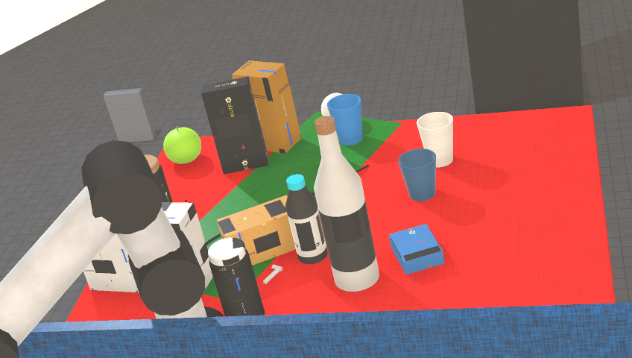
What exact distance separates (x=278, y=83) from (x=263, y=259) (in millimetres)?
417

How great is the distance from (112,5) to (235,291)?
4306 mm

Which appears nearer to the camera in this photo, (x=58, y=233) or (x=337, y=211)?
(x=58, y=233)

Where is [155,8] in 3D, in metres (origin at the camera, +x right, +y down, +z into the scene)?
(-0.866, -0.919, 5.433)

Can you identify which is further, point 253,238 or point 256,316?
point 253,238

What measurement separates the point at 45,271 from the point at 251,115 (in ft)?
2.33

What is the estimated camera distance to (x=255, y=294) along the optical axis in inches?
62.88

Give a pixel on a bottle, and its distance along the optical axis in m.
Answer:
(305, 221), 1.688 m

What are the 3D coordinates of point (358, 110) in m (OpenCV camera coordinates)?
(0.086, -0.137, 2.019)

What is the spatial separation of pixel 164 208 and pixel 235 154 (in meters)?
0.37

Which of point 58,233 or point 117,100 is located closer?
point 58,233

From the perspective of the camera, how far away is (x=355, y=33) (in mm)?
4656

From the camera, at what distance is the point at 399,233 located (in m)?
1.71

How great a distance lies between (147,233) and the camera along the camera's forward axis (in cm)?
144.4

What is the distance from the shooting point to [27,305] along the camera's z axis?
53.22 inches

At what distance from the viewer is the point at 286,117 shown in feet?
6.75

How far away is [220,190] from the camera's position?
2000 mm

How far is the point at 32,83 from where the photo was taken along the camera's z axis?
4871 mm
